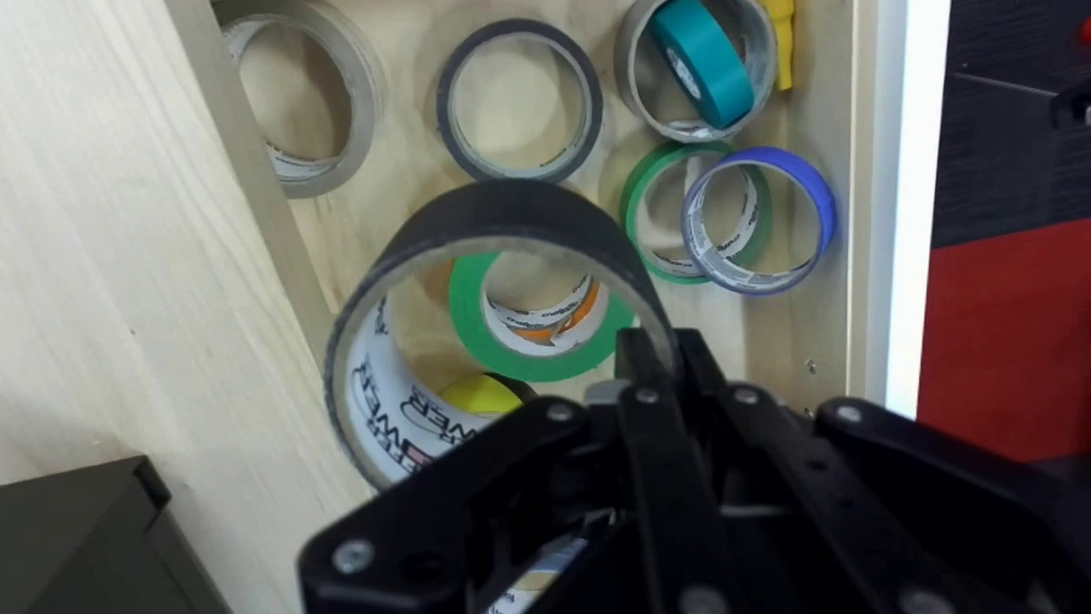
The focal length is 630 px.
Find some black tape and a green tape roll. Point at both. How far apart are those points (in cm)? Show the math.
Black tape: pixel (555, 169), depth: about 37.0 cm
Green tape roll: pixel (747, 240), depth: about 39.8 cm
Gap in the image plane: about 12.9 cm
Depth gap = 39.8 - 37.0 = 2.8 cm
Distance = sqrt(gap in the image plane^2 + depth gap^2) = sqrt(12.9^2 + 2.8^2) = 13.2 cm
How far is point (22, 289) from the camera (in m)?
0.244
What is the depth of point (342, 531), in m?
0.089
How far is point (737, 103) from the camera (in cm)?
32.0
